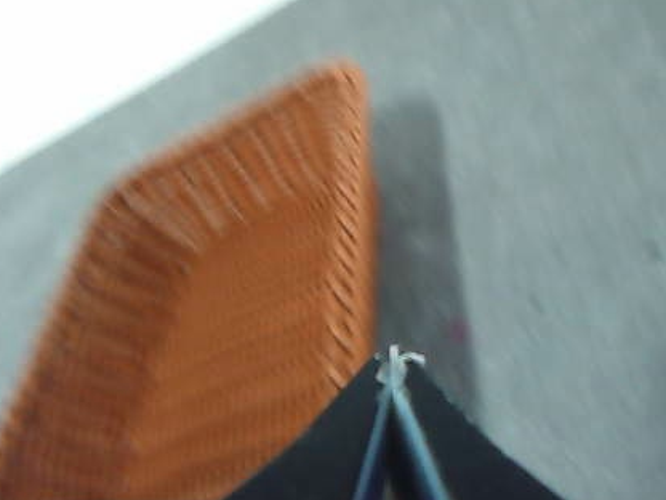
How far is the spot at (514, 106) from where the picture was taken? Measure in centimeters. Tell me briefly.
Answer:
The spot at (514, 106) has a depth from the camera of 40 cm.
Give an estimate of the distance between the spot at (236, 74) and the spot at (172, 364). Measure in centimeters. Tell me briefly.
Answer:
The Euclidean distance from the spot at (236, 74) to the spot at (172, 364) measures 35 cm.
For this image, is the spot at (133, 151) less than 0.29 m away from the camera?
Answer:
no
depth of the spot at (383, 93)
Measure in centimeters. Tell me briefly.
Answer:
Looking through the camera, the spot at (383, 93) is about 49 cm away.
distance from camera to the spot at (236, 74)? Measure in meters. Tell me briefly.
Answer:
The depth of the spot at (236, 74) is 0.67 m.
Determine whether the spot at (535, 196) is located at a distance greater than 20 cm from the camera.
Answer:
yes
